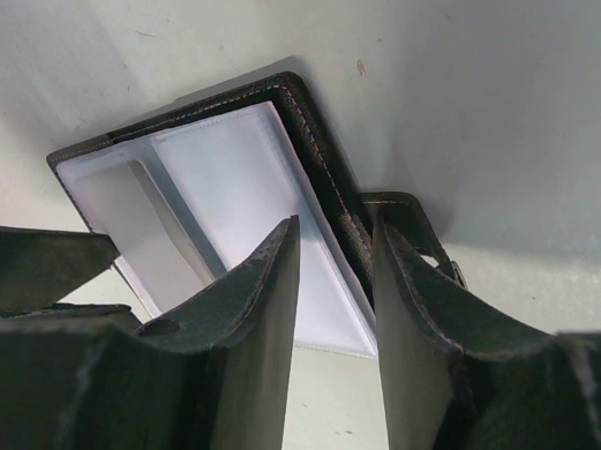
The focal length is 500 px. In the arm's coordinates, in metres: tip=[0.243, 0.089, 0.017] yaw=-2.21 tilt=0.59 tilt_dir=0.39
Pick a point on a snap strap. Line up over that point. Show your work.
Snap strap: at (418, 225)
Spot straight below the gripper: (337, 226)
Offset right in the picture ≈ 0.023 m
Offset up in the picture ≈ 0.007 m
Picture right, in the arm's axes = (cos(yaw), sin(yaw)) = (cos(-2.21), sin(-2.21)) = (-0.597, -0.803)
Picture up, in the arm's axes = (-sin(yaw), cos(yaw)) = (0.803, -0.597)
Move = offset right × picture right + offset up × picture up = 0.023 × (-0.597, -0.803) + 0.007 × (0.803, -0.597) = (-0.008, -0.023) m
Goal = tip + move = (0.243, 0.089) + (-0.008, -0.023) = (0.235, 0.066) m
Distance to move = √((-0.008)² + (-0.023)²) = 0.024 m
Lined up already (within 0.02 m)? 0.024 ≥ 0.02, so no
